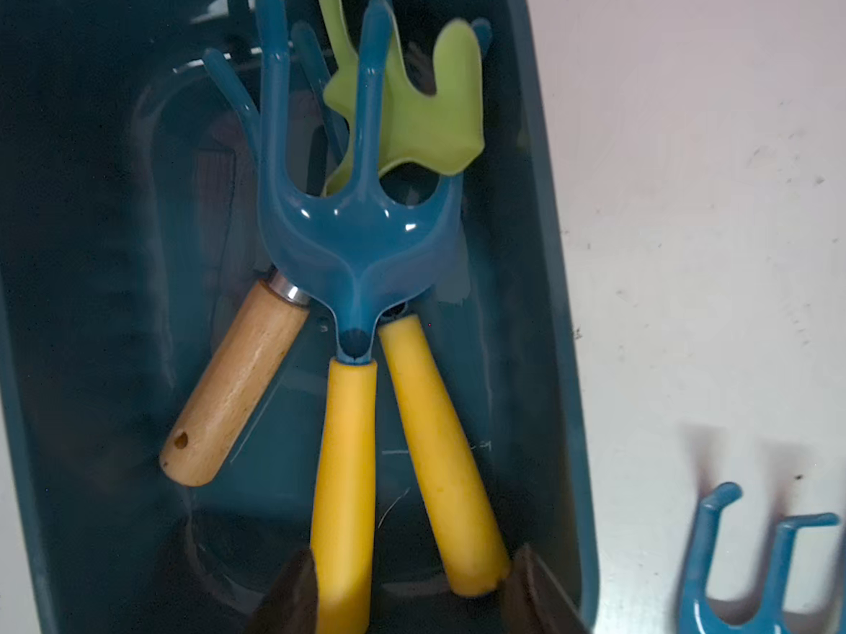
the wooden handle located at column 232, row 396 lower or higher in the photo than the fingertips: higher
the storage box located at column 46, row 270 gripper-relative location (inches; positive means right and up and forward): (-4.5, 1.1, 3.1)
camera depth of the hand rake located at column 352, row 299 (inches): 6.6
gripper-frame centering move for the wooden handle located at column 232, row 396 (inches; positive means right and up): (-2.7, -1.0)
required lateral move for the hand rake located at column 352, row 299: left
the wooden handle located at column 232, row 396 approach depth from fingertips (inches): 3.6
